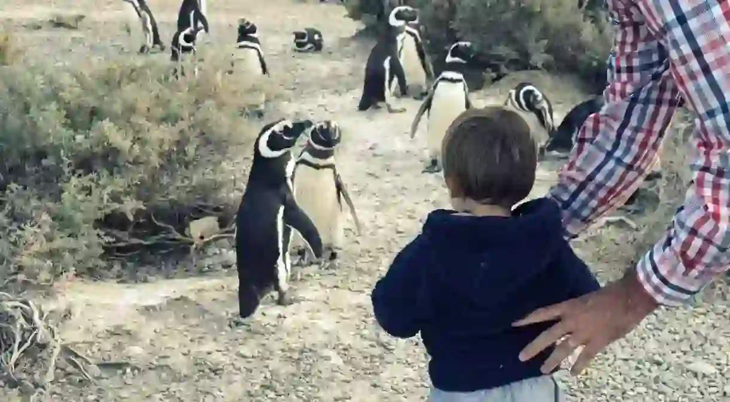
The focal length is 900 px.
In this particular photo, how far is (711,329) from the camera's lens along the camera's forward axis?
9.01 ft

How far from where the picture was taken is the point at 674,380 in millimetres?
2465

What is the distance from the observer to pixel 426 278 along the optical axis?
1.14 metres

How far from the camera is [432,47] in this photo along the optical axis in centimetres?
674

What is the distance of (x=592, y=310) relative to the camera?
1.06 metres

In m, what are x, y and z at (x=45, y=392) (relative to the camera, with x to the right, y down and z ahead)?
(-0.82, 0.49, 2.30)

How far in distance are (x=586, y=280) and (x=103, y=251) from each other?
2.35 m

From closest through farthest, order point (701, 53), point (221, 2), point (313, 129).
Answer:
1. point (701, 53)
2. point (313, 129)
3. point (221, 2)

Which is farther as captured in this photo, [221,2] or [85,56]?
[221,2]

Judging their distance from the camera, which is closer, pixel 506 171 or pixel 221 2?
pixel 506 171

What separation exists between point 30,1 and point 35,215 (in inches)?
265

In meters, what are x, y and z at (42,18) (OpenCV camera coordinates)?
(-2.94, -1.66, 8.16)

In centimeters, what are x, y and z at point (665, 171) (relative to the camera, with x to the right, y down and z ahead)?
(120, -12, 358)

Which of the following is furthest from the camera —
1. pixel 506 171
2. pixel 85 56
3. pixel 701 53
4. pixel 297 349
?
pixel 85 56

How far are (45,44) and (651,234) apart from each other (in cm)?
534

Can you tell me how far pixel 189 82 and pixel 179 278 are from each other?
1.57 m

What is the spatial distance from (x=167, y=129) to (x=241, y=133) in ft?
1.72

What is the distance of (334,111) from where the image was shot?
5434 millimetres

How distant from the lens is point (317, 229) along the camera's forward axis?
126 inches

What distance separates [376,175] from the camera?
14.0ft

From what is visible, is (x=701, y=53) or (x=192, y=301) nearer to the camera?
(x=701, y=53)

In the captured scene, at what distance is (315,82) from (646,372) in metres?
3.97

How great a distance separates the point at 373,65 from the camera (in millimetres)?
5555
